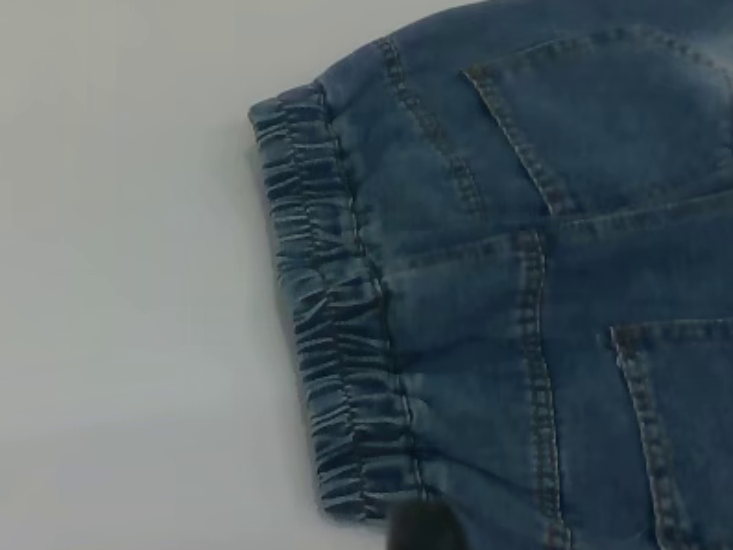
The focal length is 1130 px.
> Depth of the spot at pixel (41, 144) from the viewer? Answer in a sentence.
The camera is separated from the spot at pixel (41, 144) by 60.0 cm.
> How far is the spot at pixel (706, 231) from the spot at pixel (691, 283)? Answer in a sentence.
The Euclidean distance from the spot at pixel (706, 231) to the spot at pixel (691, 283) measures 3.2 cm.
> Using depth, how far is the spot at pixel (222, 355) from the spot at pixel (41, 144)? Answer in a sentence.
Going straight from the spot at pixel (222, 355) to the spot at pixel (41, 144) covers 17.1 cm.
> What is the direct line distance between the spot at pixel (331, 200) and the spot at pixel (658, 403)? Answer in a sentence.
The spot at pixel (658, 403) lies at a distance from the spot at pixel (331, 200) of about 18.3 cm.
> Tell me the distance between the camera and the spot at pixel (706, 231). Answer in a sentence.
As far as I can tell, the spot at pixel (706, 231) is 55.7 cm from the camera.
> What depth would a depth sensor at the camera report for the spot at pixel (691, 283)? Answer in a sentence.
The spot at pixel (691, 283) sits 54.1 cm from the camera.
